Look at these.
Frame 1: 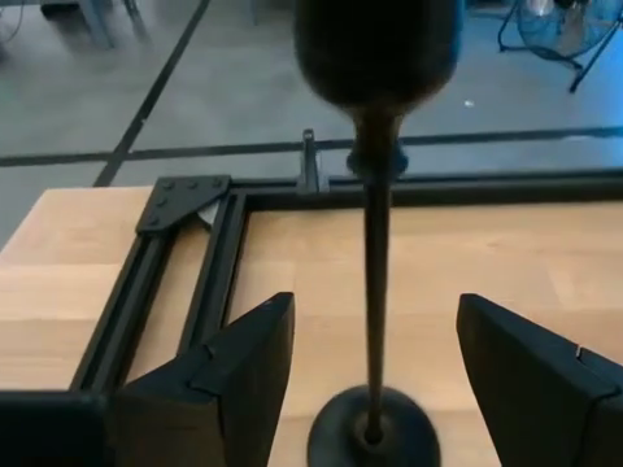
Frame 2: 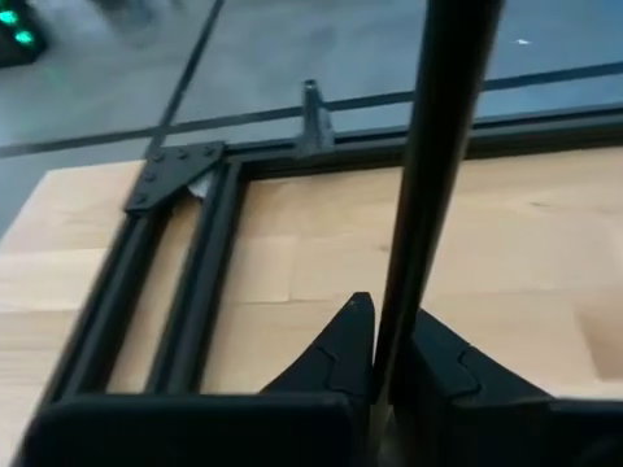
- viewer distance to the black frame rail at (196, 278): 0.26 m.
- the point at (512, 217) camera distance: 0.24 m.
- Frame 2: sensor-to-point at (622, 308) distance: 0.20 m.
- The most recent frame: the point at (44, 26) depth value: 2.97 m.
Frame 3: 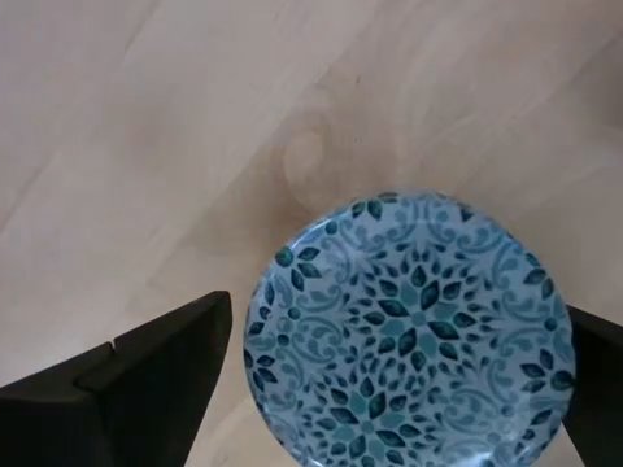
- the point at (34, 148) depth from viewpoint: 0.13 m.
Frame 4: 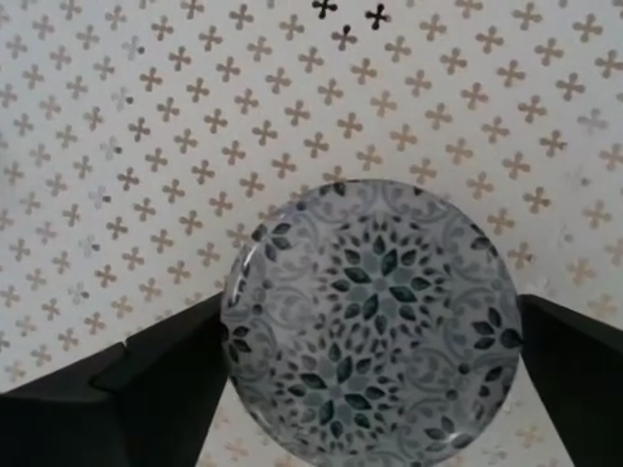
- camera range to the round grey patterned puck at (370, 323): 0.09 m.
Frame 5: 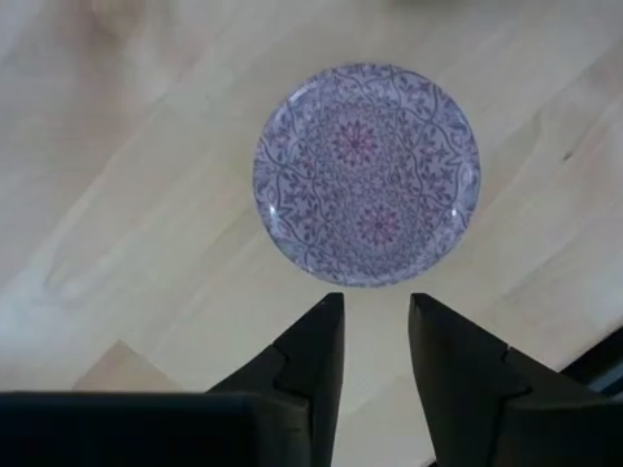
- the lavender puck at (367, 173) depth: 0.12 m.
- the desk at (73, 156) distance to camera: 0.16 m.
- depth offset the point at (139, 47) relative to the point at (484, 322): -0.03 m.
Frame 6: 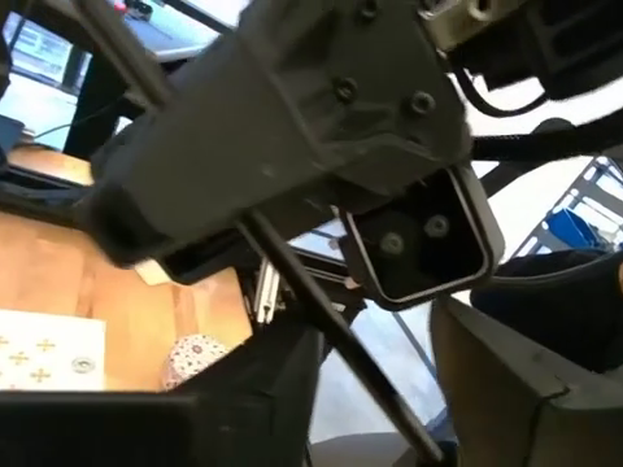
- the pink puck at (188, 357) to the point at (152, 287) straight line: 0.14 m.
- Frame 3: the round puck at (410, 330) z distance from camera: 0.08 m.
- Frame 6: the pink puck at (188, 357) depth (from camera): 0.39 m.
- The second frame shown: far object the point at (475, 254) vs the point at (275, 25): The point at (275, 25).
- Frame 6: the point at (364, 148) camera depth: 0.10 m.
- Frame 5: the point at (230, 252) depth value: 0.17 m.
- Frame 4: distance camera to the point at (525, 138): 0.11 m.
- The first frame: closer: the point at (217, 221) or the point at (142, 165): The point at (217, 221).
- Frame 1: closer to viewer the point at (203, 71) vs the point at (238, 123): The point at (238, 123).
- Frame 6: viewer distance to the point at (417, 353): 2.48 m.
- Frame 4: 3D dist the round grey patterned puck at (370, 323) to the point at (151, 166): 0.09 m.
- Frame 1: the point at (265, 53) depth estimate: 2.48 m.
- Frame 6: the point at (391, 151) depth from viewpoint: 0.11 m.
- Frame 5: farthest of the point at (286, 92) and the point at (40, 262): The point at (40, 262).
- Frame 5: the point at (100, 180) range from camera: 0.16 m.
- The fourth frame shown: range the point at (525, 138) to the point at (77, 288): 0.14 m.
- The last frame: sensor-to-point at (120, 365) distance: 0.39 m.
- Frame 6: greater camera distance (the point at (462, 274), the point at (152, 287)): The point at (152, 287).
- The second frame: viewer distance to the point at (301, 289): 0.25 m.
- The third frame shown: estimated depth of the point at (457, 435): 0.08 m.
